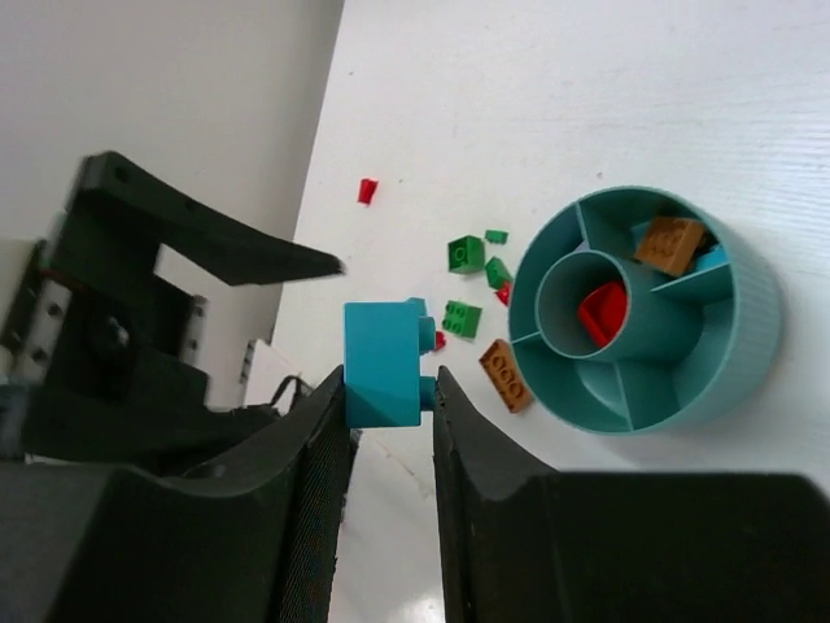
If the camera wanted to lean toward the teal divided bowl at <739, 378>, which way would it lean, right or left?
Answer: right
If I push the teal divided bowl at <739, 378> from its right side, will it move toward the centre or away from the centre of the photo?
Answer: toward the centre
